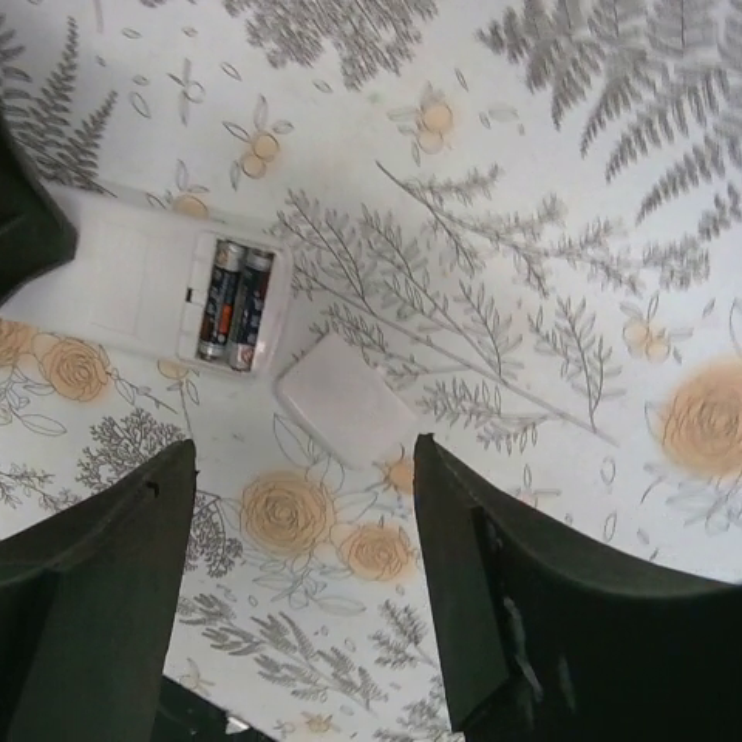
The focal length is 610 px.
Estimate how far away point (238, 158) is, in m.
0.22
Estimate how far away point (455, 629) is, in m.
0.11
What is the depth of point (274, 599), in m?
0.27
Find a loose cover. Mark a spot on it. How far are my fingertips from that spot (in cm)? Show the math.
Where the fingertips would meet: at (304, 456), depth ≈ 14.9 cm
Loose cover: at (342, 399), depth ≈ 24.0 cm
Forward = object depth - fingertip depth = 24.0 - 14.9 = 9.1 cm
Right of the fingertips ≈ 1.4 cm
Down from the fingertips ≈ -1.1 cm
Total distance = √(forward² + right² + down²) = √(9.1² + 1.4² + (-1.1)²) = 9.3 cm
